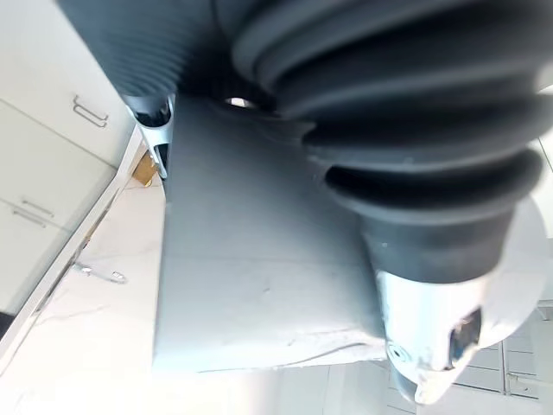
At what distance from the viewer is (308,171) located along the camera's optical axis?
0.080m

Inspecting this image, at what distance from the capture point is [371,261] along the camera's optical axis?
73 millimetres

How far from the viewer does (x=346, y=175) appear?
6.2 centimetres

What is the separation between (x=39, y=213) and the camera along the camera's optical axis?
112.1 cm

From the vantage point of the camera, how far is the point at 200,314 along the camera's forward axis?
65 millimetres

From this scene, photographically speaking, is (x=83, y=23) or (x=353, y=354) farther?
(x=353, y=354)

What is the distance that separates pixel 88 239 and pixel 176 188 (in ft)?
4.796

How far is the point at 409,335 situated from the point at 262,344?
0.040m

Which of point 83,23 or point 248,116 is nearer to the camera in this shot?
point 83,23

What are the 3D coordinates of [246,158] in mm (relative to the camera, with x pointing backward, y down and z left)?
(-76, -16, 11)

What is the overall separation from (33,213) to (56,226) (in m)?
0.096

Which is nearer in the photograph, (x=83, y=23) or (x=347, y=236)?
(x=83, y=23)

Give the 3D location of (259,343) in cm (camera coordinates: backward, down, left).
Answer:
(-6.8, 3.3, 0.6)

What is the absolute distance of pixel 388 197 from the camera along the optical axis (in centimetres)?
5.6

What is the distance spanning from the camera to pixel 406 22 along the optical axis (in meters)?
0.040

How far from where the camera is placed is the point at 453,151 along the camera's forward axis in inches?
1.77

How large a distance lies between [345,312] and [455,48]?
2.56 inches

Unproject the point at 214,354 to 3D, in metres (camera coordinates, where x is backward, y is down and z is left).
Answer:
(-0.065, 0.035, 0.017)

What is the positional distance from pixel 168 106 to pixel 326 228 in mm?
63

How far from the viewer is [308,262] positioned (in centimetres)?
7.5

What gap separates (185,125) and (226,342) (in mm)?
59
